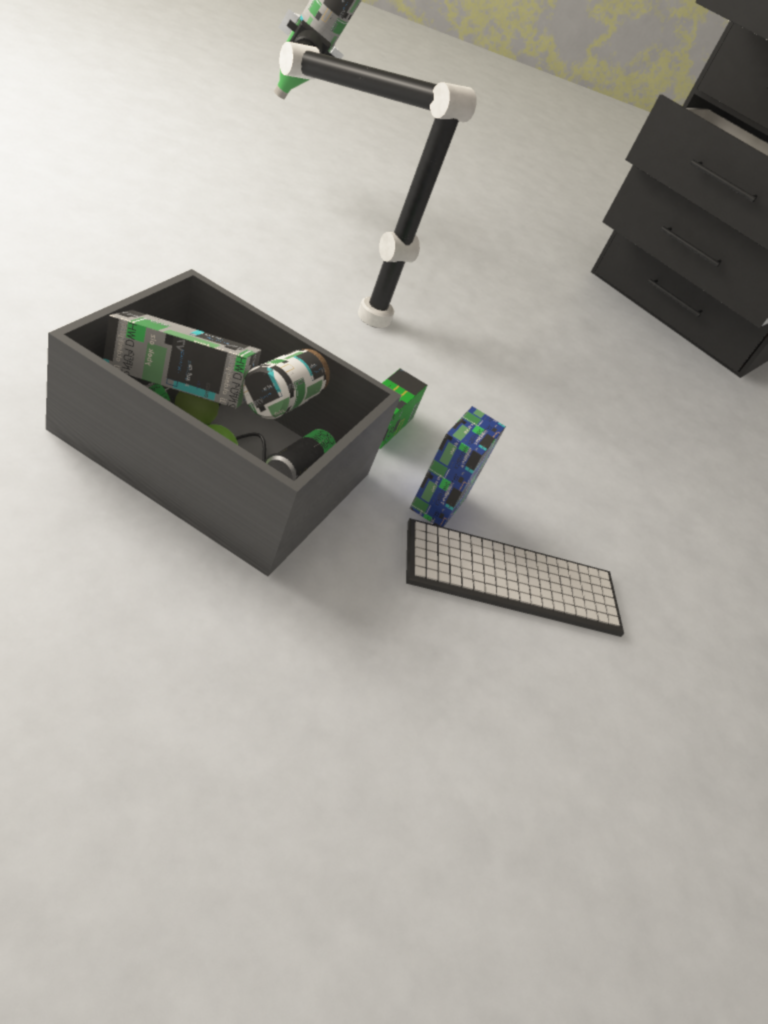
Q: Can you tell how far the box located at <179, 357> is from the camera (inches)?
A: 42.3 inches
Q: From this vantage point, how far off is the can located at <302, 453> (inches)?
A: 44.4 inches
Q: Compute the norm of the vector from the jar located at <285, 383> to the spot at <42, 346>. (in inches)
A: 18.7 inches
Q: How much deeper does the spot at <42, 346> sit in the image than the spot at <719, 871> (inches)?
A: 10.9 inches
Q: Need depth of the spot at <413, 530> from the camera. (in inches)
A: 47.9 inches
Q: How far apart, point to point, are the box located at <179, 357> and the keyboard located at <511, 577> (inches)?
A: 23.3 inches
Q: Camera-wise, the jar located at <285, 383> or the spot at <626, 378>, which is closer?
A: the jar located at <285, 383>
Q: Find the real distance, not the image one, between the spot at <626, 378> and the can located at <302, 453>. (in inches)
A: 40.1 inches
